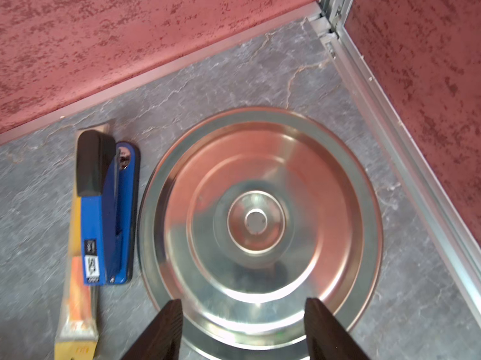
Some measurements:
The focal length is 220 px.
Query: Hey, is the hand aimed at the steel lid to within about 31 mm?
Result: no
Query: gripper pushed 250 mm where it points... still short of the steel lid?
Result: no
